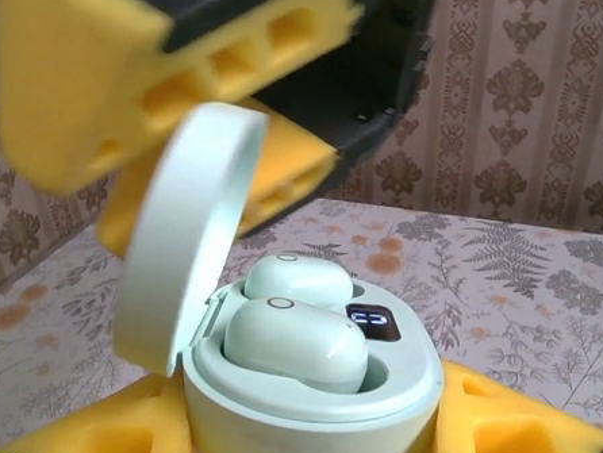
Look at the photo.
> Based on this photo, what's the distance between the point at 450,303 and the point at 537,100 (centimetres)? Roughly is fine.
30 centimetres.
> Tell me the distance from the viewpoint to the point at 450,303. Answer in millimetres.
547 millimetres.
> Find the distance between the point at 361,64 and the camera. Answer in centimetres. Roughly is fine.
14 centimetres.
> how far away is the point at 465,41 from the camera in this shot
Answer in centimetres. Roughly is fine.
64 centimetres.
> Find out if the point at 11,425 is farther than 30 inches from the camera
No.
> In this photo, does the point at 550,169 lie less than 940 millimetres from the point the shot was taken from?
Yes.
